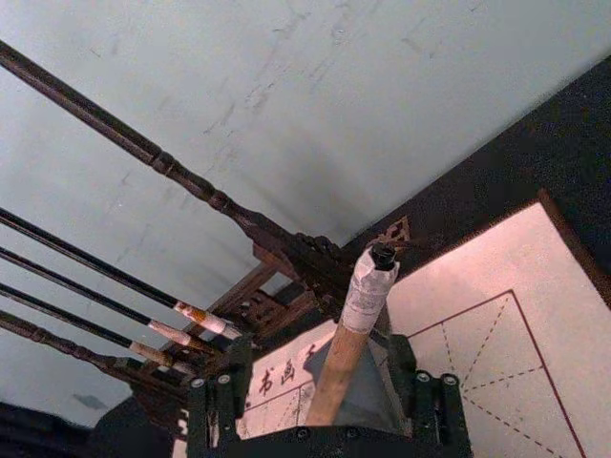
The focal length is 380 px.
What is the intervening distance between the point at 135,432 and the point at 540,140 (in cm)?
69.7

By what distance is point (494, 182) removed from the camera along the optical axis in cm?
29.2

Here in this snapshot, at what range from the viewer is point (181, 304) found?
29.8 centimetres

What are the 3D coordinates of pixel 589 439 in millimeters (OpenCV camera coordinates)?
(127, 93, 165)

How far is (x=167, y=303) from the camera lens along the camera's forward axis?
293 millimetres

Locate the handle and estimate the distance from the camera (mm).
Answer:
(348, 329), 144 mm

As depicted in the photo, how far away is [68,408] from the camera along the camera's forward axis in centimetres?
82.3

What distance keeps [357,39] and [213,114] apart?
13.5 centimetres

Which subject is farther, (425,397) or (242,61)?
(242,61)

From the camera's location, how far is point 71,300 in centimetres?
53.8

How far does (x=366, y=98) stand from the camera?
0.310 metres

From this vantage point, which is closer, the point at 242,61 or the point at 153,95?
the point at 242,61

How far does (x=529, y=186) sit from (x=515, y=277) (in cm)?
7.3

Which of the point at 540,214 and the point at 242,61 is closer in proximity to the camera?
the point at 540,214

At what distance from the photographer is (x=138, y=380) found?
1.269ft

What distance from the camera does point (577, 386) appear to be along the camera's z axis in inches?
7.05

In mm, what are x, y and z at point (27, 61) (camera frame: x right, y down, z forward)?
(-144, -88, 194)

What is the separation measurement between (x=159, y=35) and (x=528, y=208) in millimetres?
295
